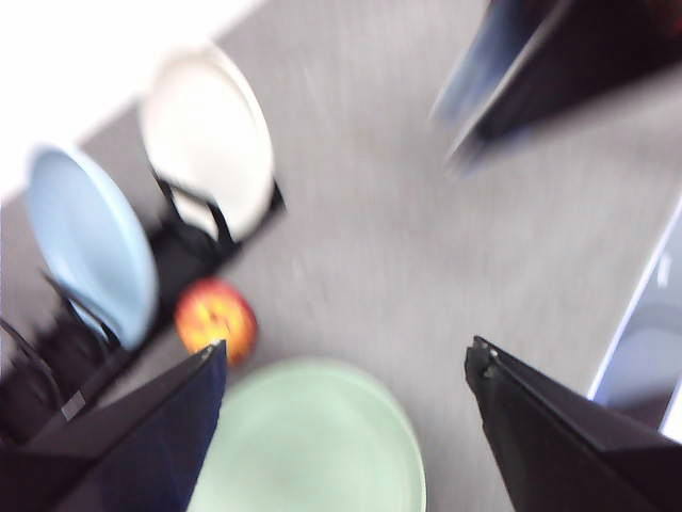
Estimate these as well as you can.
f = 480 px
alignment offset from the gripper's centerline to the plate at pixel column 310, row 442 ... 1.3 in left; 8.6 in down
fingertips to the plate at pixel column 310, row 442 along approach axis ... 8.5 in
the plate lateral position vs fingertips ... 1.3 in left
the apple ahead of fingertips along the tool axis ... 10.7 in
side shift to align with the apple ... 4.7 in left
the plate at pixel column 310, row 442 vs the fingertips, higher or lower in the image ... lower
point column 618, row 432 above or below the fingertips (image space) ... below
